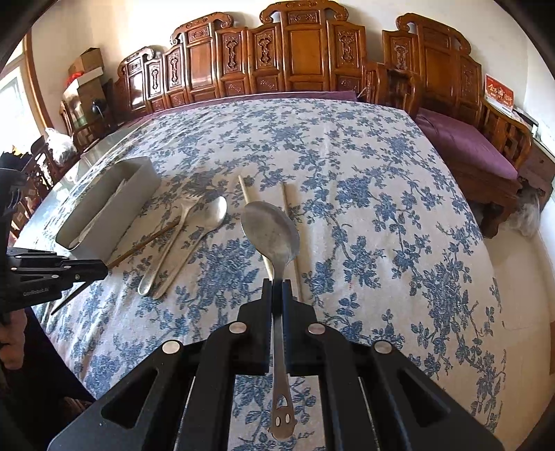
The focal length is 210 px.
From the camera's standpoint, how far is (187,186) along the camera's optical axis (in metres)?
0.312

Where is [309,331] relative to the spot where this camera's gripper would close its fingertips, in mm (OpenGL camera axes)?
(12, -1, 52)

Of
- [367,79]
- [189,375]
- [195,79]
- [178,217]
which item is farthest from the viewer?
[195,79]

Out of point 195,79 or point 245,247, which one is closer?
point 245,247

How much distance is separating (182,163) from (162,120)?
1.564 feet

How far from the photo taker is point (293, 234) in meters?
0.147

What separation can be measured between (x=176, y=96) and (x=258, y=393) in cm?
176.6

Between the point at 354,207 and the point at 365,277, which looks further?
the point at 354,207

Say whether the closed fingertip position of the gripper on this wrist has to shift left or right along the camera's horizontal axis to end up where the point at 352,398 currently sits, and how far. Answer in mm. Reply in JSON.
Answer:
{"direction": "right", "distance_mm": 20}

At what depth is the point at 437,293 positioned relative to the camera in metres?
0.163

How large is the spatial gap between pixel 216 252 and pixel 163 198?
158 millimetres

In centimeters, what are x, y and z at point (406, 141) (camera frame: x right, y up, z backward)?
(27.6, 19.7, -35.9)

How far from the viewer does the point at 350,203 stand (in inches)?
9.96

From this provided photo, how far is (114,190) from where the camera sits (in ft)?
1.095

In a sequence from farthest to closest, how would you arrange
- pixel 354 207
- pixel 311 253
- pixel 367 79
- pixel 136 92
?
pixel 136 92
pixel 367 79
pixel 354 207
pixel 311 253

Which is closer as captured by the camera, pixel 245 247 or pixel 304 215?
pixel 245 247

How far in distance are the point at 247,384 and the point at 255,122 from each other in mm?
500

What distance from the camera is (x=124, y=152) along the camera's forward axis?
49.8cm

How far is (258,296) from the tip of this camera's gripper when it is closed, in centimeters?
6.6

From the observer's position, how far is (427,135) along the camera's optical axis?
57.9 cm

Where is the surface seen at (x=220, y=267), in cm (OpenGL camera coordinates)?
(-5.7, -3.4, -21.4)

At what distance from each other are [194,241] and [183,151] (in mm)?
267

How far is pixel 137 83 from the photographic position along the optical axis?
1193 mm

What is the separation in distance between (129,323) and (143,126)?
809 mm

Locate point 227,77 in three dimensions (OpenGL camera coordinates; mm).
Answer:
(-315, 1020, -1088)

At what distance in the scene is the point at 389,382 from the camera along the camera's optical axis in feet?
0.155

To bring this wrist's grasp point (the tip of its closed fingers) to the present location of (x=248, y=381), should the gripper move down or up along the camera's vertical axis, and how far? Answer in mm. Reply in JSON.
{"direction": "down", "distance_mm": 81}
